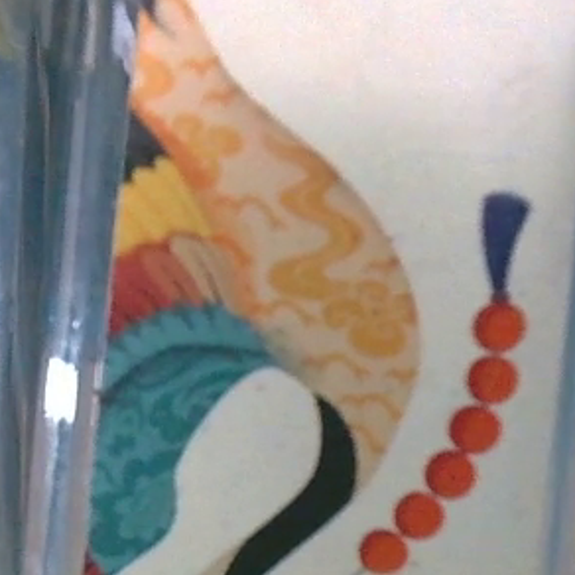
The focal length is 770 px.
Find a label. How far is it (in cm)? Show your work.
Pixel: (347, 235)
Edge pixels: (103, 393), (553, 436)
Size in the image = √((553 − 103)² + (436 − 393)²) = 452 px
Real size ≈ 3.5 cm
Depth = focal length × real size / size in the image = 770 × 3.5 / 452 = 6.0 cm
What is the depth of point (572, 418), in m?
0.061
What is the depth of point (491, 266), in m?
0.057
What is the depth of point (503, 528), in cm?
6.1
